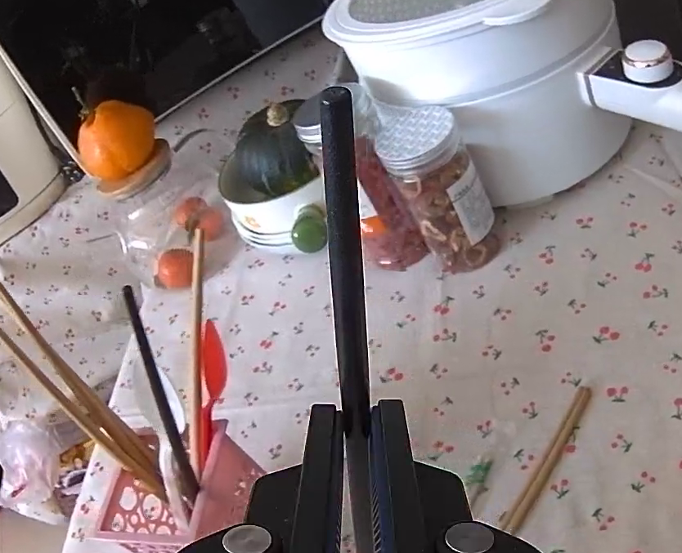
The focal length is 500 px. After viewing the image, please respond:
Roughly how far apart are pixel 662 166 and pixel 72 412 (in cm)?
46.9

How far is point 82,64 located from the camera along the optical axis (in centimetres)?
58.5

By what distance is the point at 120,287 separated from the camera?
0.759 metres

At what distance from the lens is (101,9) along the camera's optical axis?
1.846ft

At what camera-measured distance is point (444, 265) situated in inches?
18.59

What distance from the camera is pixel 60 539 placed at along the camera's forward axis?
84.1cm

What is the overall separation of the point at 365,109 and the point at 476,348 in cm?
18.7

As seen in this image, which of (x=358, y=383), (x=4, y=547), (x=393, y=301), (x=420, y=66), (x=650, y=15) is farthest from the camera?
(x=4, y=547)

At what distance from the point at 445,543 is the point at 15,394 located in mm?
819

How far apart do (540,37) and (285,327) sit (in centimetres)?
30.7

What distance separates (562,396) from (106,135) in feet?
1.467

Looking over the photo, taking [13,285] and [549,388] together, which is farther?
[13,285]

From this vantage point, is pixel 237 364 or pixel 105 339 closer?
pixel 237 364

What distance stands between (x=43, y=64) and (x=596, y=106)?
553mm

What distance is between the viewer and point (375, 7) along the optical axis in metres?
0.438

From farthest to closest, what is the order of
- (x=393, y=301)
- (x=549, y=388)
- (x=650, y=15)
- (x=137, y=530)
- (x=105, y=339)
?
(x=105, y=339)
(x=650, y=15)
(x=393, y=301)
(x=549, y=388)
(x=137, y=530)

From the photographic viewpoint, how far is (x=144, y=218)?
1.875 ft

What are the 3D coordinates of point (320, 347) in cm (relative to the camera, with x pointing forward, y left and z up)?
(47.0, 1.7, -5.6)

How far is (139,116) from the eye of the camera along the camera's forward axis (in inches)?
21.16

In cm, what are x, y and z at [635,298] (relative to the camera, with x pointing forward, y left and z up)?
(37.0, -20.0, -1.6)

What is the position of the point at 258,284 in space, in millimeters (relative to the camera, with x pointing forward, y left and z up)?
(558, 77, -8)

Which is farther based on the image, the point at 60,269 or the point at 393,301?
the point at 60,269

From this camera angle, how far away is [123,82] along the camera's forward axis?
0.614 metres
